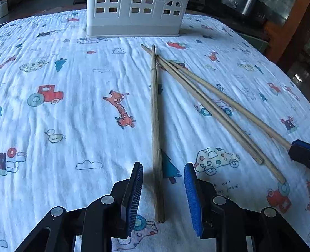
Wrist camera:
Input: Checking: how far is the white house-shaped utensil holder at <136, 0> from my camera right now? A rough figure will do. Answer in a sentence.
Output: Its depth is about 0.24m.
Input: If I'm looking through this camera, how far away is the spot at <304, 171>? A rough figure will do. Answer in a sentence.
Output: The spot at <304, 171> sits about 0.16m away.
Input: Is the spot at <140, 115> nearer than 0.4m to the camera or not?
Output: yes
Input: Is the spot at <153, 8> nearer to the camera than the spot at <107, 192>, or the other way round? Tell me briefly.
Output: the spot at <107, 192>
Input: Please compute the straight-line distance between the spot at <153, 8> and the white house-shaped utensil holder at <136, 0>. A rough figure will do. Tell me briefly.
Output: Somewhere around 0.04m.
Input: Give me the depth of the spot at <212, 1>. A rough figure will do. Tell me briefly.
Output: 1.02m.
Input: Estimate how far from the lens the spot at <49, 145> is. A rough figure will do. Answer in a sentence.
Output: It's about 0.13m away.
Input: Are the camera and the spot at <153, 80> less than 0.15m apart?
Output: no
